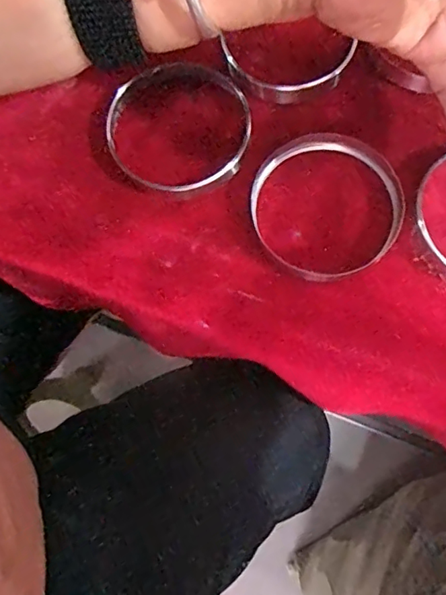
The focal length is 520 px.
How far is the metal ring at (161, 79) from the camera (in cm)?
26.1
